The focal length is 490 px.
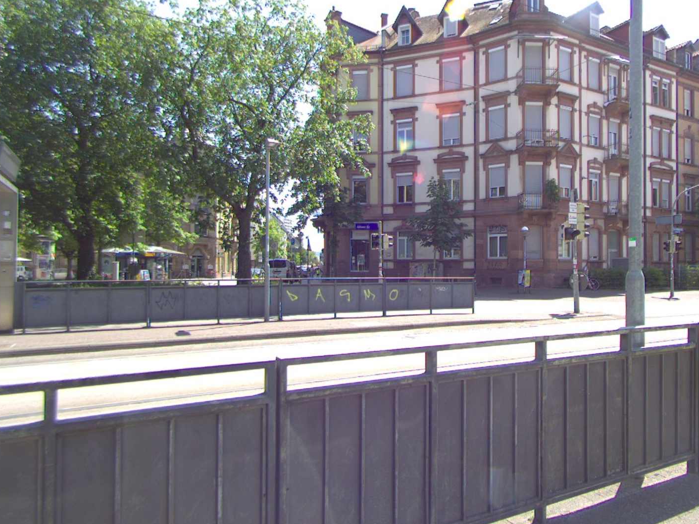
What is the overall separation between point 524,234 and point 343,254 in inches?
490

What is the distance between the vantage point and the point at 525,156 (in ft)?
96.0

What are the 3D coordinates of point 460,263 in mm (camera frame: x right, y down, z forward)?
(7381, 135, 31671)

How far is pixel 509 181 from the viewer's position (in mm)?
29537

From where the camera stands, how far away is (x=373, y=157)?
34.3 metres

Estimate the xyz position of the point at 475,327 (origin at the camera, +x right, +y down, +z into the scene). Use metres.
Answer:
(2.92, 1.45, 11.03)

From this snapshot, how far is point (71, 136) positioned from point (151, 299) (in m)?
11.1

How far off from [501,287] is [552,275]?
14.5 feet

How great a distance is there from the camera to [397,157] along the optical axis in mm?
33711

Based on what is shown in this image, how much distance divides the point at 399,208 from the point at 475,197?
541 cm

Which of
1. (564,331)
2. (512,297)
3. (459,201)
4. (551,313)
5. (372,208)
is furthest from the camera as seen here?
(372,208)

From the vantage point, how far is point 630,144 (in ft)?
9.85

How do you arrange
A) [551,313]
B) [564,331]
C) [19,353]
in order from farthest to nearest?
[551,313], [564,331], [19,353]

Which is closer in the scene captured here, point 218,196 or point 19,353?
point 19,353

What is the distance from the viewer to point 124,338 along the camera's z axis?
29.1 feet

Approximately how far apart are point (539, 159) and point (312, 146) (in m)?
18.1

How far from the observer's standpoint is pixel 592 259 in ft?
102

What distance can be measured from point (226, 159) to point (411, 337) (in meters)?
14.5

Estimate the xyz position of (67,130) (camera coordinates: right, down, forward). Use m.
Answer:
(-10.08, -4.57, 18.49)

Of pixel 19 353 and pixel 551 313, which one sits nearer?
pixel 19 353

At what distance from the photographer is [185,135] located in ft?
62.1

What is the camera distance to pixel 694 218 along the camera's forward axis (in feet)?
112

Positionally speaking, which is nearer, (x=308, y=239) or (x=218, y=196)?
(x=218, y=196)
